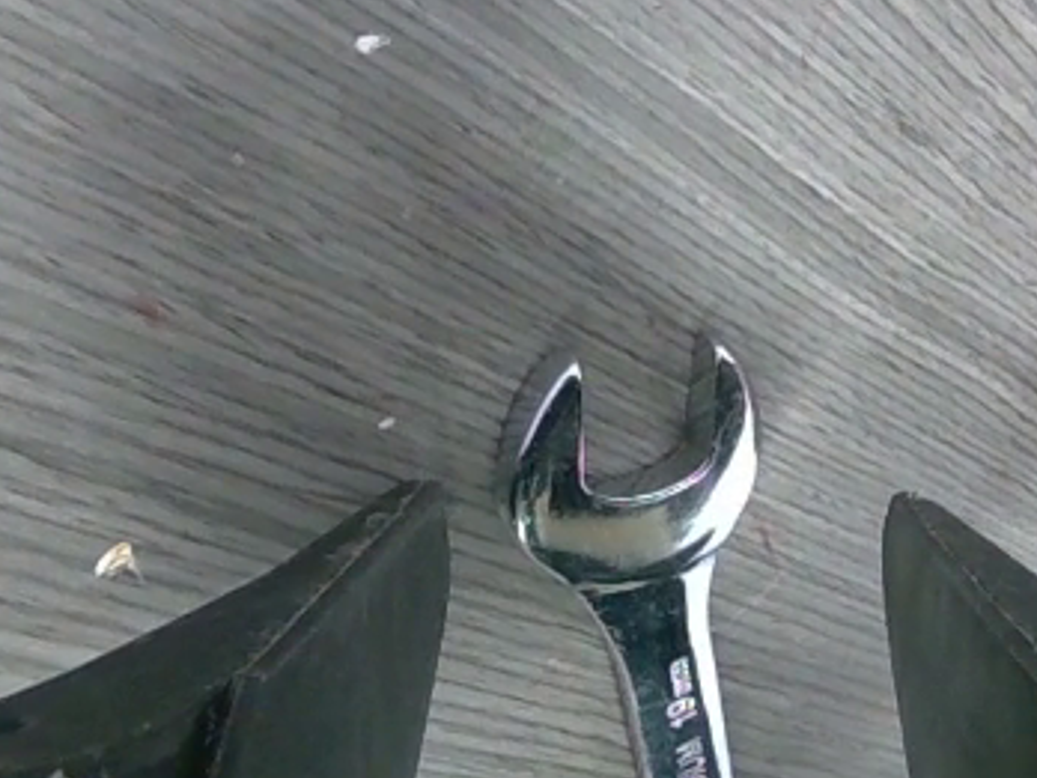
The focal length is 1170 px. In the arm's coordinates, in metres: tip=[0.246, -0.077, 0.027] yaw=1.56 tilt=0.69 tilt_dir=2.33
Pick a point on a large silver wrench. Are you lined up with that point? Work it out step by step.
Large silver wrench: at (633, 541)
Where the gripper would land, going straight down: (608, 467)
Gap right in the picture ≈ 0.003 m
Gap up in the picture ≈ -0.012 m
Picture right, in the arm's axes = (cos(yaw), sin(yaw)) = (cos(1.56), sin(1.56)) = (0.011, 1.000)
Picture up, in the arm's axes = (-sin(yaw), cos(yaw)) = (-1.000, 0.011)
Move = gap right × picture right + gap up × picture up = 0.003 × (0.011, 1.000) + (-0.012) × (-1.000, 0.011) = (0.012, 0.003) m
Target = tip + move = (0.246, -0.077) + (0.012, 0.003) = (0.258, -0.074) m
Length of the move = √(0.012² + 0.003²) = 0.012 m
Lined up (within 0.02 m)? 0.012 < 0.02, so yes
